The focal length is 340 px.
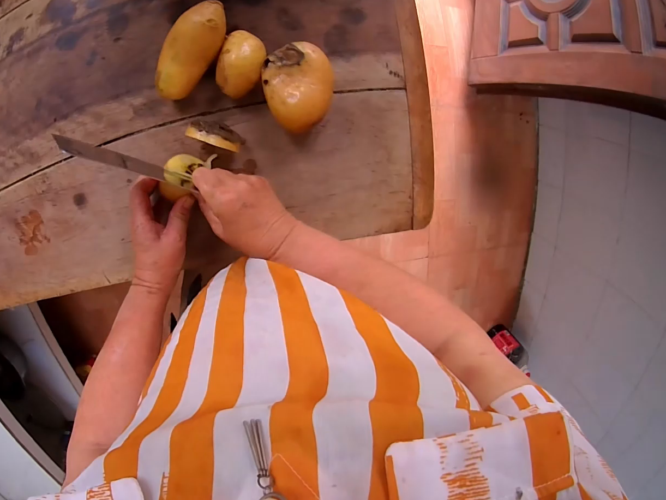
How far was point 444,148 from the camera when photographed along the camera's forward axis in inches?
45.33

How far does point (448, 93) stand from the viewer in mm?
1086

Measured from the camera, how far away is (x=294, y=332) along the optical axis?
0.210 meters

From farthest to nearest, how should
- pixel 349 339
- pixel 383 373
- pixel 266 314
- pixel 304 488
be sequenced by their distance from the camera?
pixel 266 314, pixel 349 339, pixel 383 373, pixel 304 488

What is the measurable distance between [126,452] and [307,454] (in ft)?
0.296

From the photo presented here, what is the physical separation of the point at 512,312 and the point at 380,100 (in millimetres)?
1504

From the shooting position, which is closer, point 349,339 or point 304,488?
point 304,488

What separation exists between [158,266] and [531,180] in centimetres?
148.1

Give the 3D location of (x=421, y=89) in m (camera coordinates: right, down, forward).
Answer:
(0.121, -0.210, 0.392)

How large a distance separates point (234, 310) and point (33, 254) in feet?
1.230

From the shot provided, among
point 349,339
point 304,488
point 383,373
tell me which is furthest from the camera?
point 349,339

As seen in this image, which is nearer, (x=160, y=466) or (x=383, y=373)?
(x=160, y=466)

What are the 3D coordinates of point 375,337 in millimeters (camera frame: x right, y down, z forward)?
(27, 54, 203)

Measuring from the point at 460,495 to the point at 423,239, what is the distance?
1.223 metres

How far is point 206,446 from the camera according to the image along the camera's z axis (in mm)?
128

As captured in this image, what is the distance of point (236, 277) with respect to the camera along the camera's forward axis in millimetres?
313

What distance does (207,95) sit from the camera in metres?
0.335

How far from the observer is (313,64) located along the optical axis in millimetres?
304

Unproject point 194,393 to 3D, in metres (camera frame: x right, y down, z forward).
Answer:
(-0.080, 0.084, 0.171)

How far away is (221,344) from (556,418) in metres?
0.208

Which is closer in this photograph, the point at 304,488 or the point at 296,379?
the point at 304,488

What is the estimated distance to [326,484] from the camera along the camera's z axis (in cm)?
11.6

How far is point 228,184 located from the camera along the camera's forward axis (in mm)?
293
